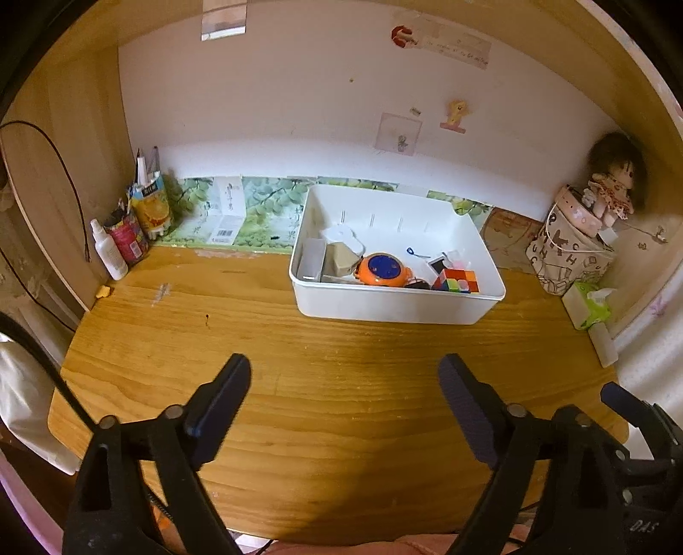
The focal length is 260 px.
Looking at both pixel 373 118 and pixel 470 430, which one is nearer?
pixel 470 430

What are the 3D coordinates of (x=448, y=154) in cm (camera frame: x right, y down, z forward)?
(19.3, -23.8, 40.8)

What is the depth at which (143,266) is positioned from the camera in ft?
1.34

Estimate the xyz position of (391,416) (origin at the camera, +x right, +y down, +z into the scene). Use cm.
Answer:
(6.2, 16.4, 29.5)

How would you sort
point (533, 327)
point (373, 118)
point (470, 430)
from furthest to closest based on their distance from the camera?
point (533, 327) → point (373, 118) → point (470, 430)

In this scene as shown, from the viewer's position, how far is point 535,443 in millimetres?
50

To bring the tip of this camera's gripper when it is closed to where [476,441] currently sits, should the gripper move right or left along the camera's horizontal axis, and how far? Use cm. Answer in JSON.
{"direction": "right", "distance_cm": 4.4}

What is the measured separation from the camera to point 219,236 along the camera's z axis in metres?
0.47

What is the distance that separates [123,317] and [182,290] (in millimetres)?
127

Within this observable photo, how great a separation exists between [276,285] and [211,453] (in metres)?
0.36

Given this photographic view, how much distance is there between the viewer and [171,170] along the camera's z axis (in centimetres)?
42.8

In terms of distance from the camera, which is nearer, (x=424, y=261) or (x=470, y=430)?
(x=470, y=430)

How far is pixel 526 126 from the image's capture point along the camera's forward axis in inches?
13.06

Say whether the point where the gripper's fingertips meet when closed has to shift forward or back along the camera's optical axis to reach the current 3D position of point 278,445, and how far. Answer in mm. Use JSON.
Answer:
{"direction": "forward", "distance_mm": 128}

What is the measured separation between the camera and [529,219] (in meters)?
0.49

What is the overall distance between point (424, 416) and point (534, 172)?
511 mm

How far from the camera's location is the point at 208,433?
2.61 inches

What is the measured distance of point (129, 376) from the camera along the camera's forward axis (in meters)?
0.27

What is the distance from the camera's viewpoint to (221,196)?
0.48 metres

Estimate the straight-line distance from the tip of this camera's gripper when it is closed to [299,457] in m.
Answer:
0.21

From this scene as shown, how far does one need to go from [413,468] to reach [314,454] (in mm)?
120

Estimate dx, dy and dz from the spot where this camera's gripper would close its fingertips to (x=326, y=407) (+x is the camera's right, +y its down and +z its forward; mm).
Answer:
(-18, 114, 166)

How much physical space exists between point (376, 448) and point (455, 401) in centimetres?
23.5

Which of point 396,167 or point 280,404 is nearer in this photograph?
point 280,404

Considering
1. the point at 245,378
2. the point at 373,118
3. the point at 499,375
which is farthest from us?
the point at 373,118

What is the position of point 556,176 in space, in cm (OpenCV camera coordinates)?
(46.7, -23.8, 39.3)

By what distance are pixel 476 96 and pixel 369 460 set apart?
56.1cm
